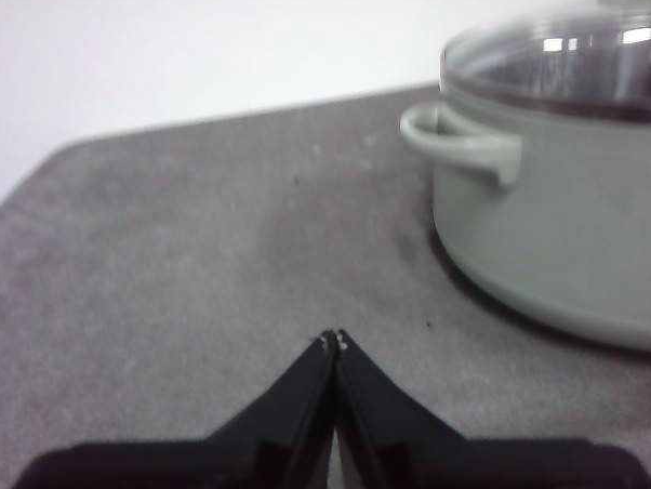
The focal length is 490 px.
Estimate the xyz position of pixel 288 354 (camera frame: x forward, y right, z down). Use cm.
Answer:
(30.1, -2.3, 6.7)

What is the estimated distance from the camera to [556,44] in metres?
0.34

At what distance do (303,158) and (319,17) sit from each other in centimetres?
26.3

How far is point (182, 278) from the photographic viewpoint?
0.39 meters

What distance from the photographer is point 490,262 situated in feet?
0.91

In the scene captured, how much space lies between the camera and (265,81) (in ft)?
2.43

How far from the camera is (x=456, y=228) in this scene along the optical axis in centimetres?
29.8

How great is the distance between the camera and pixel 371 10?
70.9 cm

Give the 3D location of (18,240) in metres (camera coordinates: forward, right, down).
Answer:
(0.483, -0.297, -0.004)

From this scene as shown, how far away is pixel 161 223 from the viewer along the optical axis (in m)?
0.47

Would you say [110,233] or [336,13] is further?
[336,13]

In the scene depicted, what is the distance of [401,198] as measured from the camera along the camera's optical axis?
45.0cm

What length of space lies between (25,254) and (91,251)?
0.219 feet

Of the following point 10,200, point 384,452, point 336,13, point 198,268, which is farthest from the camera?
point 336,13

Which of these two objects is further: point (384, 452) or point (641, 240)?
point (641, 240)

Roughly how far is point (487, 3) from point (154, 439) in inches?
28.88

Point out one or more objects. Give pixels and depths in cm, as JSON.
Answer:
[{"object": "steamer", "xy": [563, 236], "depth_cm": 23.2}]

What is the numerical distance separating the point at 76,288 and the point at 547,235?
34.8cm
